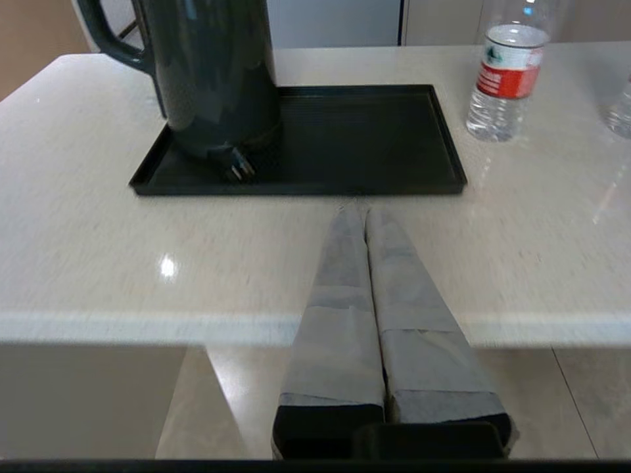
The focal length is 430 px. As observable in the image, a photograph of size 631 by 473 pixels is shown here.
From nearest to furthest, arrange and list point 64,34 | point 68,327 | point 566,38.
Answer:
point 68,327 → point 566,38 → point 64,34

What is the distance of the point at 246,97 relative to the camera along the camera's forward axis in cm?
47.1

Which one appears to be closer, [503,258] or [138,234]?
[503,258]

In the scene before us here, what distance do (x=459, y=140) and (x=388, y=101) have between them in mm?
127

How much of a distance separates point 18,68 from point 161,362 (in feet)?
6.020

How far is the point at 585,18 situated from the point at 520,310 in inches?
72.10

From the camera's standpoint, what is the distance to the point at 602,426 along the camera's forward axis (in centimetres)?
106.4

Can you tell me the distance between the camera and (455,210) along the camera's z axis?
425 millimetres

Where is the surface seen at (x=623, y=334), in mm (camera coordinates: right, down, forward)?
(247, 78, 333)

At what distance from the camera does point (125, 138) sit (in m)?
0.557

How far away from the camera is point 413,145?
0.512 m

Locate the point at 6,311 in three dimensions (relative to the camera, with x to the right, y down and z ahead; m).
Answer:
(-0.257, 0.062, 0.353)

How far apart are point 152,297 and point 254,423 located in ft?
2.902

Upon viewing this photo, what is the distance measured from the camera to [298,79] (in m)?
0.678

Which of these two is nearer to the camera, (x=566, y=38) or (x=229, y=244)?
(x=229, y=244)

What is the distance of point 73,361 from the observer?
2.509ft

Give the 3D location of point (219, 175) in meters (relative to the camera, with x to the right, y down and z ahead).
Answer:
(-0.108, -0.068, 0.477)

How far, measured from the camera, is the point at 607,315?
32.5 cm

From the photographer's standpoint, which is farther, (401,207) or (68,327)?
(401,207)

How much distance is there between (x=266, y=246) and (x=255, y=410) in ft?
2.920

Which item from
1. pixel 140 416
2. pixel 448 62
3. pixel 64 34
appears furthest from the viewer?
pixel 64 34

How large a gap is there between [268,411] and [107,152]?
0.848 metres

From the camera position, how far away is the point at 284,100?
610mm
